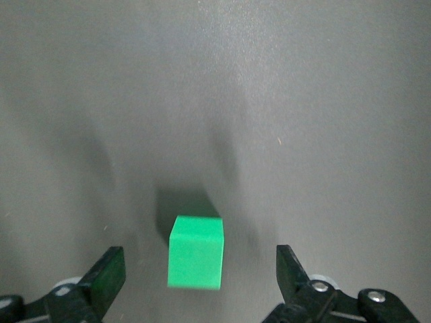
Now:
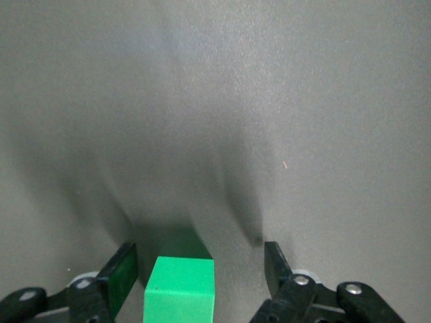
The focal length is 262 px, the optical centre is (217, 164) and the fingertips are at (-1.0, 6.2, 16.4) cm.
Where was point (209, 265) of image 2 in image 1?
[218, 221]
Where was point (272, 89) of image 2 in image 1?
[268, 79]
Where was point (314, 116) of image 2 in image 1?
[302, 101]
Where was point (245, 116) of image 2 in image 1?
[246, 101]
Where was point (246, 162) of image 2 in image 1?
[248, 138]
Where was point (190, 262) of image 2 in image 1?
[203, 220]
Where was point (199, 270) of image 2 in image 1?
[210, 224]
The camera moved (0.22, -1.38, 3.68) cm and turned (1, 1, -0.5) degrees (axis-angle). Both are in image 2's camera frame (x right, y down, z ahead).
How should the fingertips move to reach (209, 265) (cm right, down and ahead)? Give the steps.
In image 1: (218, 221)
Lens distortion: small
Corrected for the turn = (218, 221) rotated by (-1, -1, 0.5) degrees = (213, 226)
Shift in y = 226 - 265 = -39 px
Pixels from centre = 226 - 164 = 62 px
Depth = (focal length × move down - pixels from centre × move ahead) / shift = (262 × (-1.38) - 62 × 3.68) / (-39) = (-361.56 - 228.16) / (-39) = -589.72 / (-39) = 15.1 cm
Right of the camera = (x - centre x) × depth / focal length = (209 - 217) × 15.1 / 262 = -0.5 cm
Down from the camera = (y - centre y) × depth / focal length = (265 - 164) × 15.1 / 262 = 5.8 cm
From the fingertips = (right, down, depth) - fingertips = (-0.5, 5.8, 15.1) - (-1.0, 6.2, 16.4) = (0.5, -0.4, -1.3) cm
Is that point where the fingertips would close? yes
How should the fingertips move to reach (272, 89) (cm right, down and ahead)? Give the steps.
In image 1: (268, 79)
Lens distortion: small
Corrected for the turn = (268, 79) rotated by (-1, -1, 0.5) degrees = (264, 85)
Shift in x = 264 - 272 = -8 px, too small to triangulate
Depth by eye ≈ 14.4 cm
Right of the camera = (x - centre x) × depth / focal length = (272 - 217) × 14.4 / 262 = 3.0 cm
Down from the camera = (y - centre y) × depth / focal length = (89 - 164) × 14.4 / 262 = -4.1 cm
From the fingertips = (right, down, depth) - fingertips = (3.0, -4.1, 14.4) - (-1.0, 6.2, 16.4) = (4.0, -10.3, -2.0) cm
Is that point where the fingertips would close? no
